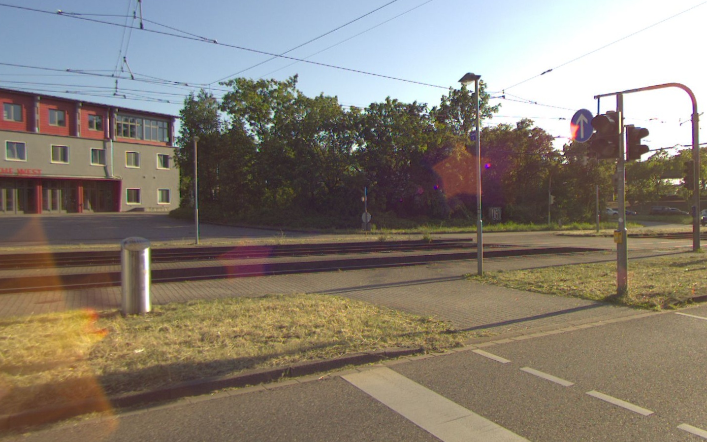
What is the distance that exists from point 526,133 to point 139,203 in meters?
45.8

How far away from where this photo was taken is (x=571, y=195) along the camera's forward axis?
5499 cm

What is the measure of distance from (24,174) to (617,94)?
57806mm

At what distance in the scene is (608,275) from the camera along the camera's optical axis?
9950mm

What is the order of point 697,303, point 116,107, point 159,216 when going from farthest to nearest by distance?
1. point 116,107
2. point 159,216
3. point 697,303

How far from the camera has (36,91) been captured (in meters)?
51.4

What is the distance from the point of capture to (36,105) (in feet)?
171

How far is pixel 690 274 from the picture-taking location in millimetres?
9779

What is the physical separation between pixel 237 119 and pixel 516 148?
31.2 metres

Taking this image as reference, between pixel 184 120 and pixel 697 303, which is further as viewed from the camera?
pixel 184 120

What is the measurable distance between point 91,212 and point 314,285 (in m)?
44.6

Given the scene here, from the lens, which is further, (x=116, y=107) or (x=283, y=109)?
(x=116, y=107)

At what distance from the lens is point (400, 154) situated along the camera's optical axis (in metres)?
45.1

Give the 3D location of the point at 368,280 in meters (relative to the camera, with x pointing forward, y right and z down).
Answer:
(9.86, 0.30, 1.15)

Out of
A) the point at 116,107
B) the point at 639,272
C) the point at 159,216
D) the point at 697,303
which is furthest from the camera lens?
the point at 116,107

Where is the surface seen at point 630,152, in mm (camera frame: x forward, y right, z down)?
(8071, 4778, -1134)

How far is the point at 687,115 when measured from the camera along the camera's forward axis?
702 inches

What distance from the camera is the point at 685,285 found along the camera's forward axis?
8.36 m

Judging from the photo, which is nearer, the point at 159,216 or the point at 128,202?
the point at 159,216

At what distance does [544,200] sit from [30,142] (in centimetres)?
5444

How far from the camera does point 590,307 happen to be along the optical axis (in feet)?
23.5

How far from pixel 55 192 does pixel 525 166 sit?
5117 centimetres

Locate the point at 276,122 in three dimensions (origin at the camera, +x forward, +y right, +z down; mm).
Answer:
(54735, -8588, -10584)
